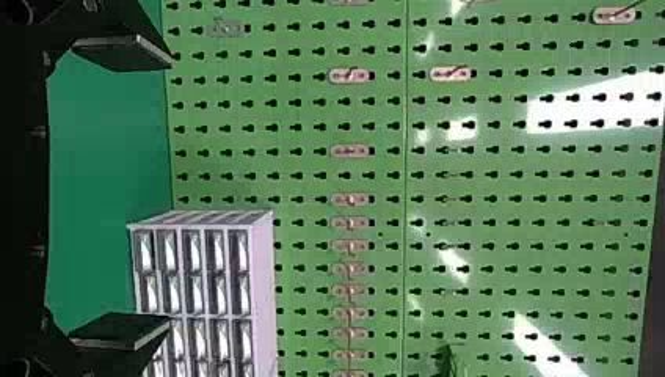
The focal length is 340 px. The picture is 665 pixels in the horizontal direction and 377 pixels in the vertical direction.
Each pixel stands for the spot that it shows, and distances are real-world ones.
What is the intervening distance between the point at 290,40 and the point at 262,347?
605 millimetres

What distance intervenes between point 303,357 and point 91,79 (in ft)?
2.203

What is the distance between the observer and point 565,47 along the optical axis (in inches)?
25.51

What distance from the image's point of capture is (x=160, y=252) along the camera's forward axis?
0.584 meters

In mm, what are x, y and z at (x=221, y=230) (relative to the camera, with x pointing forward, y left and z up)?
(578, 187, -67)

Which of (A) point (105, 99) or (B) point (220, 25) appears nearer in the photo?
(A) point (105, 99)

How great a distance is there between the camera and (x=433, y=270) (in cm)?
74.6

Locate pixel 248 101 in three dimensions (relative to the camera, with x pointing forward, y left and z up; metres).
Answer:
(0.728, 0.179, 0.192)

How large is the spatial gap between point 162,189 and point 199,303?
25.4cm

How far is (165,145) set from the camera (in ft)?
2.323

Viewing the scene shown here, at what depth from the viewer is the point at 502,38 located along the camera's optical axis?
0.653 metres

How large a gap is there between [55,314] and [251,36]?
57.1 cm

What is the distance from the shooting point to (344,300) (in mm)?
740

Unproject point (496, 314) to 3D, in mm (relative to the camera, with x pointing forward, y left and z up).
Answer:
(722, -353, -266)

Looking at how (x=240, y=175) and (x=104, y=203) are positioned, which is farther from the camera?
(x=240, y=175)

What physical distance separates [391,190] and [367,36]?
1.020 feet

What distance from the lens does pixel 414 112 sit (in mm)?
682

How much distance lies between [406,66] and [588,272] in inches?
22.53

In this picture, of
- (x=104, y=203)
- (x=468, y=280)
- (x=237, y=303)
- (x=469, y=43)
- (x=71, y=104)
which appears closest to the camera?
(x=71, y=104)

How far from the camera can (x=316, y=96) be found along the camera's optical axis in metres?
0.690

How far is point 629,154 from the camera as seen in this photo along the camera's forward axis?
2.181ft

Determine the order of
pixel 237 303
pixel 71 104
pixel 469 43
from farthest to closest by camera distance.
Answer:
pixel 469 43
pixel 237 303
pixel 71 104

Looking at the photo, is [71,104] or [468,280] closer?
[71,104]
